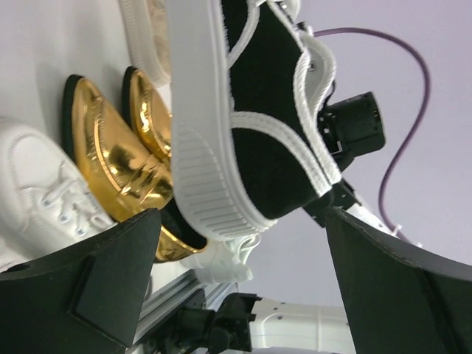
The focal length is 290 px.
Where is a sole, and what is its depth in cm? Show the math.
Position in the image: (138, 27)
Edge pixels: (128, 46), (153, 39)
Apparent size = sqrt((153 - 128)**2 + (46 - 39)**2) = 26 px
Real size ~ 4.4 cm
Distance = focal length * real size / apparent size = 290 * 4.4 / 26 = 49.1 cm
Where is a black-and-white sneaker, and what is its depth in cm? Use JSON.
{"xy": [253, 77], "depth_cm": 14.2}
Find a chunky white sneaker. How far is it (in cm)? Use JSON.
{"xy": [49, 210], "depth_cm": 25.2}
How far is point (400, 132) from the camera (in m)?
0.682
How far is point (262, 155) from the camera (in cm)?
14.1
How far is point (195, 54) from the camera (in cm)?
13.9
